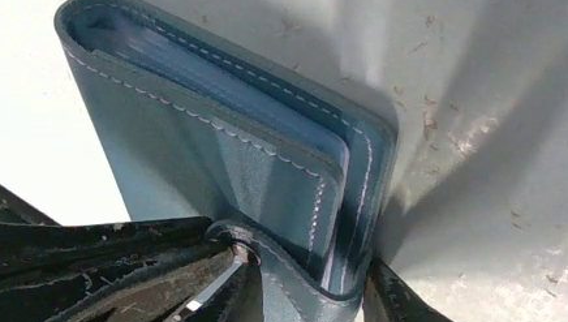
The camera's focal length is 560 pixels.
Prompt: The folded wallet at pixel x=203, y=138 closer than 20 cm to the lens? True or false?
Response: true

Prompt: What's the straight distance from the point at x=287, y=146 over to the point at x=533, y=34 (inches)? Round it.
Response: 2

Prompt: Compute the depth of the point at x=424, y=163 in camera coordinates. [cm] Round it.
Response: 10

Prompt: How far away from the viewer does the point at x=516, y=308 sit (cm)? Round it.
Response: 12

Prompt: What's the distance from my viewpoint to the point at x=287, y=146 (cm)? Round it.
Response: 10

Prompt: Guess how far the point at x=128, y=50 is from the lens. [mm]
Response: 120

